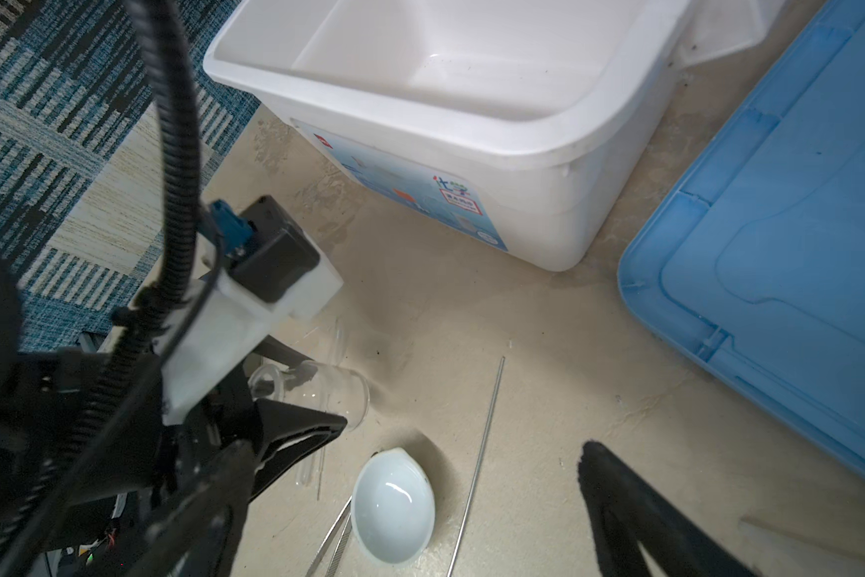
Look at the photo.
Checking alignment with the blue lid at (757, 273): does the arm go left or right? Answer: right
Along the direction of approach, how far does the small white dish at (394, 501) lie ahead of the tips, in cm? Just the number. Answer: 8.7
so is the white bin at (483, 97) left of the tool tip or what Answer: No.
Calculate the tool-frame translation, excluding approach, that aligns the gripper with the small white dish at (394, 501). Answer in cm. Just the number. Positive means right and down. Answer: [-1.5, 15.9]
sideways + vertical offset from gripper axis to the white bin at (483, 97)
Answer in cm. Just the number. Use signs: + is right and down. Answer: [7.5, -8.4]
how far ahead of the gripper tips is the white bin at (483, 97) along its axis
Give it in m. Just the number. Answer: 0.333
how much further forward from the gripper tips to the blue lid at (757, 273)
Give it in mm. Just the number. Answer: 121
